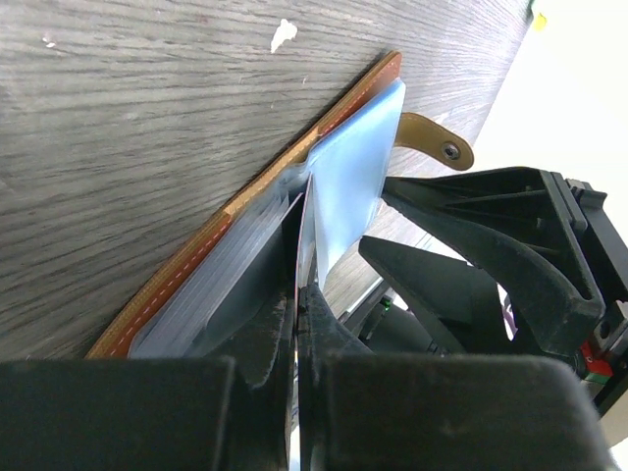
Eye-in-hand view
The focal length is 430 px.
Distance of point <353, 279> relative to point <313, 81>, in cm? Roughly is fine.
=> 20 cm
What depth would a depth sensor at the camera report for point <434, 230>, in cm? Roughly is fine.
=> 19 cm
How far is point <353, 279> from me, looking through this camera, in cm? Roughly is fine.
=> 31 cm
